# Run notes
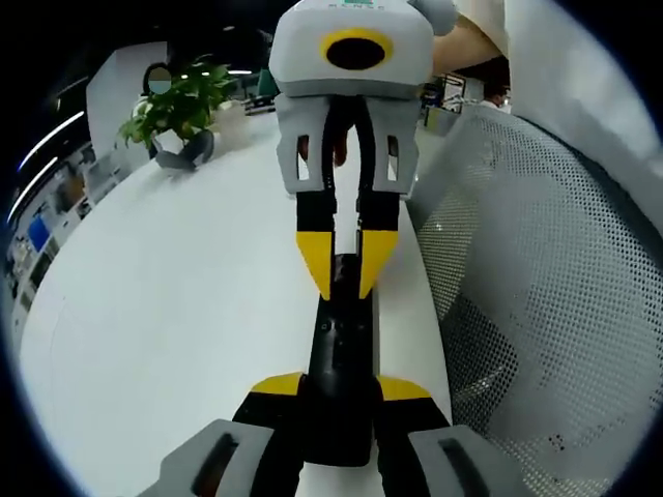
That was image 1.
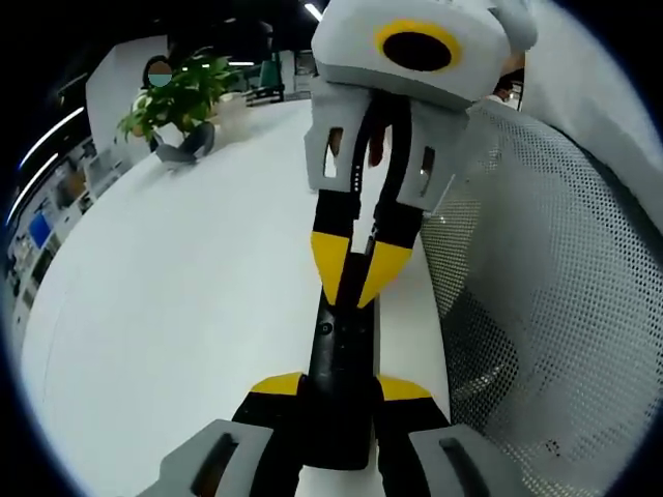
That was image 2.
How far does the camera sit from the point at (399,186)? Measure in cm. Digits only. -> 10.9
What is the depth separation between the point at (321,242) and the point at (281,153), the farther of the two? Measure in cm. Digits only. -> 25.4
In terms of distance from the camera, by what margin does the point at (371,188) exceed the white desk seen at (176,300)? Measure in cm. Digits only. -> 11.3
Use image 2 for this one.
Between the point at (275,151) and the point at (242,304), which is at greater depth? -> point at (275,151)
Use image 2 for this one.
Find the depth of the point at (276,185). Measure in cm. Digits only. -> 28.5
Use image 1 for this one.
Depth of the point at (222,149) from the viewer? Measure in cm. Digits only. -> 46.9
